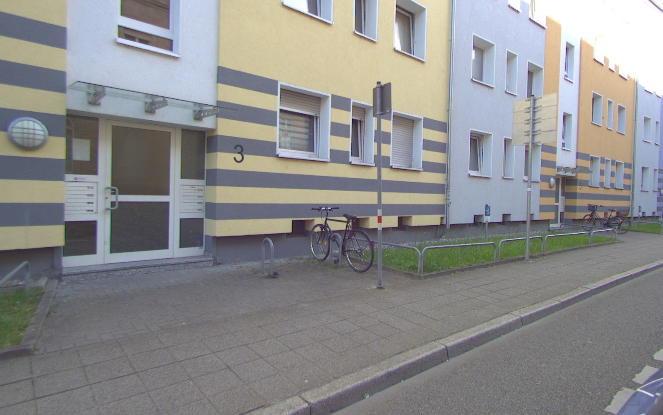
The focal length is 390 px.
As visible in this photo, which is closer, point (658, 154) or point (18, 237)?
point (18, 237)

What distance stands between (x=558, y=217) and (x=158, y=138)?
15.6m

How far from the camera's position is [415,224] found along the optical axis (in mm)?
10123

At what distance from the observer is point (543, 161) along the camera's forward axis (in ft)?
47.0

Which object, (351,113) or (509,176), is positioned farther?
(509,176)

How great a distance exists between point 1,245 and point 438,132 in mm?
9348

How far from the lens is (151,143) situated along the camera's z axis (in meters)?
7.80

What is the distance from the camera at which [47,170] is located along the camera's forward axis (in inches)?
198

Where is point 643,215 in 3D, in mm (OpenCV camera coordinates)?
(16356, 404, 20070)

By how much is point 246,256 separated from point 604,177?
18.1 metres

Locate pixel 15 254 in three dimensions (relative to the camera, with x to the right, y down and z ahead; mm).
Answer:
(-4023, 576, 5023)

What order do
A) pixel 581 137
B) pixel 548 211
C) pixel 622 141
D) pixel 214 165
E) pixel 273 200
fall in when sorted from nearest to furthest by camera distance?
pixel 214 165, pixel 273 200, pixel 548 211, pixel 581 137, pixel 622 141

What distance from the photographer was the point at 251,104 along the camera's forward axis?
6892mm

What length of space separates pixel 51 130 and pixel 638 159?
25.4 m

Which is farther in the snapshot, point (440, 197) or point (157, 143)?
point (440, 197)

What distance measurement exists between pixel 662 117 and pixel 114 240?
28.9 m

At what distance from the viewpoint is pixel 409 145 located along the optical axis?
33.5 feet

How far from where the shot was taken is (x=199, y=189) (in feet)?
22.3

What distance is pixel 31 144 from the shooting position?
16.1 ft

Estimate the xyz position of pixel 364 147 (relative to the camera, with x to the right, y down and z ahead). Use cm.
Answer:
(79, -136, 913)

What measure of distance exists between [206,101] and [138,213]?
204cm

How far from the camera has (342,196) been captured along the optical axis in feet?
27.5

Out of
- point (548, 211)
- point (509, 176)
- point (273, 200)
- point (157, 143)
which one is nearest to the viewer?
point (273, 200)
